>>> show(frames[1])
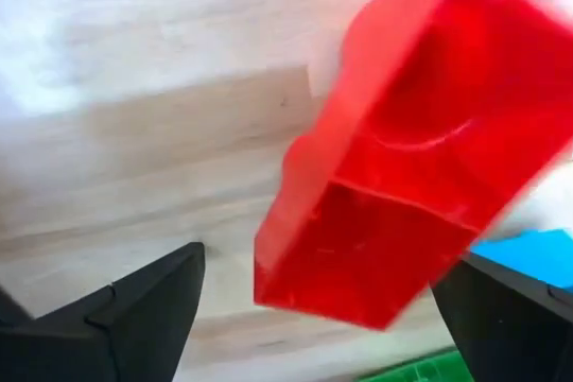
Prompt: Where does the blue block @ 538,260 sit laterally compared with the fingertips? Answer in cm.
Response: Right by 6.1cm

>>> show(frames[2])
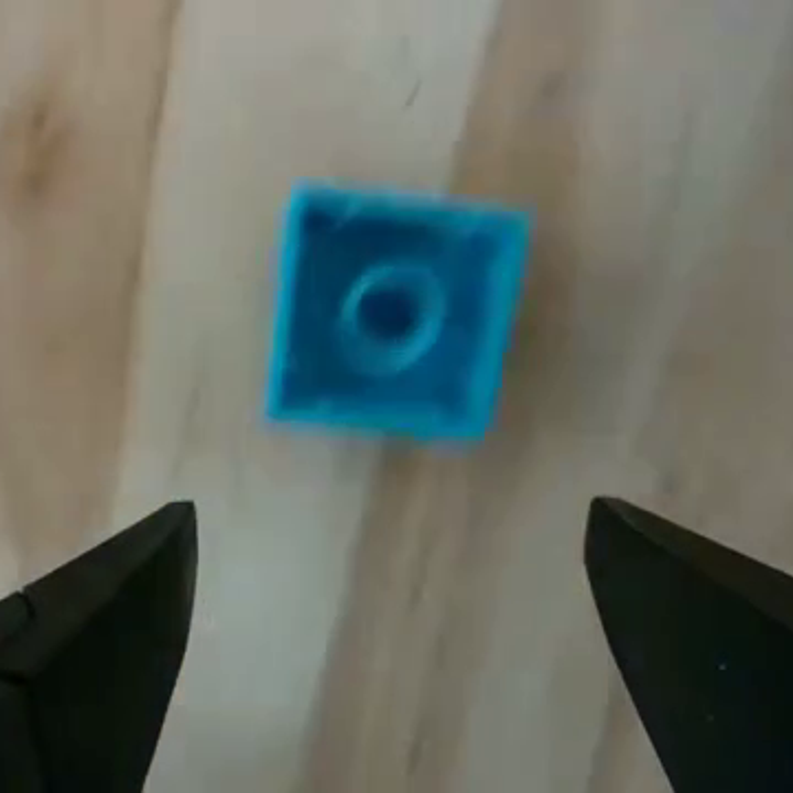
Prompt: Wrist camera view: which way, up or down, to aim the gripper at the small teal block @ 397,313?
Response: Up

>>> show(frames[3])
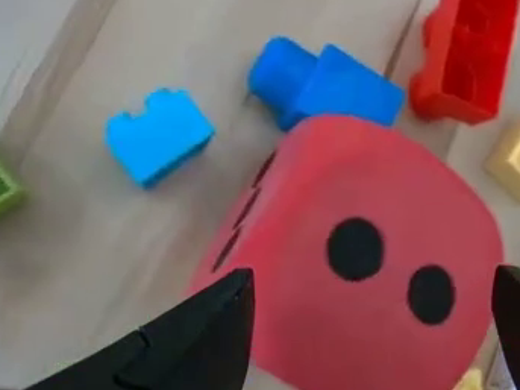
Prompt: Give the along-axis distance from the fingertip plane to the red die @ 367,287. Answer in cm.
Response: 2.5cm

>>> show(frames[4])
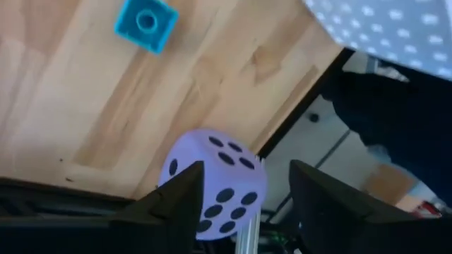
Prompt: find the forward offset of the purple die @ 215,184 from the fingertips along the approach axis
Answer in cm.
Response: 5.8cm

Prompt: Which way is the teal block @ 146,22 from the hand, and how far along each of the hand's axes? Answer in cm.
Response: Left by 6.5cm / up by 7.0cm / forward by 7.0cm

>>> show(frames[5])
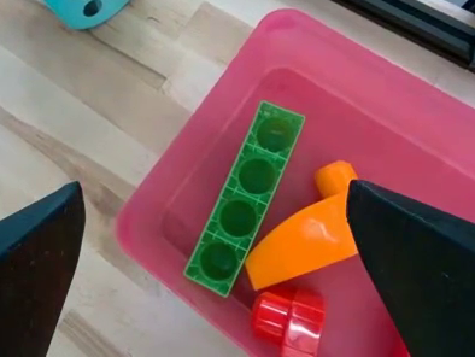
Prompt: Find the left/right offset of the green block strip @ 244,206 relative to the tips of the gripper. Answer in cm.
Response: Right by 2.6cm

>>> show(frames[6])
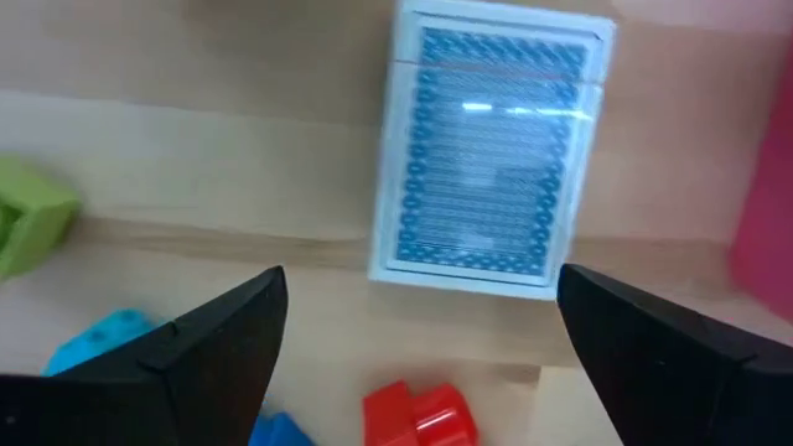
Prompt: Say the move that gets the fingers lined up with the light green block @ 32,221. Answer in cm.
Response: Left by 13.3cm / up by 0.8cm

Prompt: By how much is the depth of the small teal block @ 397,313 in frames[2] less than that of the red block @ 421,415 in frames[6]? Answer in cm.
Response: 4.9cm

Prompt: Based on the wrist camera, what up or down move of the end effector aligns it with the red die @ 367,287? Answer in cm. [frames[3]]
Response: Down by 1.5cm

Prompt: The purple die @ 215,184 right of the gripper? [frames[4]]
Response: No

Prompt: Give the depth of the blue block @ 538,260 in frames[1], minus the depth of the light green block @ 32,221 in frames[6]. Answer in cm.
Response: -3.8cm

